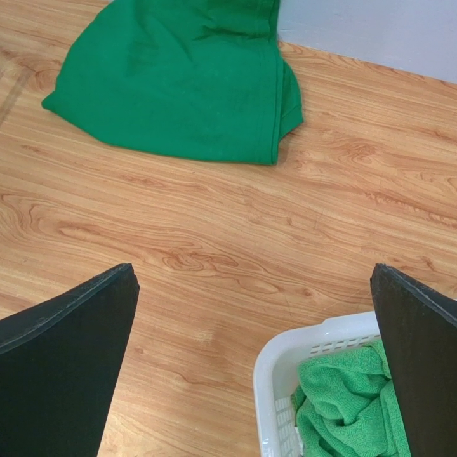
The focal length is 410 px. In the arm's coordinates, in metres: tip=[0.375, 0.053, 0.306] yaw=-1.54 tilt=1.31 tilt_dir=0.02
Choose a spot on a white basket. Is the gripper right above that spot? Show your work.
White basket: pixel (344, 332)
Going straight down, the gripper lands at: (247, 362)
Gap right in the image ≈ 0.075 m
Gap up in the image ≈ 0.012 m
Image right, in the arm's axes = (cos(yaw), sin(yaw)) = (cos(-1.54), sin(-1.54)) = (0.031, -1.000)
Image up, in the arm's axes = (-sin(yaw), cos(yaw)) = (1.000, 0.031)
Move = gap right * image right + gap up * image up = 0.075 * (0.031, -1.000) + 0.012 * (1.000, 0.031) = (0.014, -0.075) m
New position = tip + move = (0.375, 0.053) + (0.014, -0.075) = (0.389, -0.022) m
Length of the move = sqrt(0.014^2 + (-0.075)^2) = 0.076 m
Lined up (within 0.02 m)? 0.076 >= 0.02, so no
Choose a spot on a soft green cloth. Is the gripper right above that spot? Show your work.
Soft green cloth: pixel (344, 398)
Going straight down, the gripper lands at: (247, 362)
Gap right in the image ≈ 0.078 m
Gap up in the image ≈ -0.036 m
Image right, in the arm's axes = (cos(yaw), sin(yaw)) = (cos(-1.54), sin(-1.54)) = (0.031, -1.000)
Image up, in the arm's axes = (-sin(yaw), cos(yaw)) = (1.000, 0.031)
Move = gap right * image right + gap up * image up = 0.078 * (0.031, -1.000) + (-0.036) * (1.000, 0.031) = (-0.034, -0.079) m
New position = tip + move = (0.375, 0.053) + (-0.034, -0.079) = (0.341, -0.026) m
Length of the move = sqrt((-0.034)^2 + (-0.079)^2) = 0.086 m
Lined up (within 0.02 m)? 0.086 >= 0.02, so no
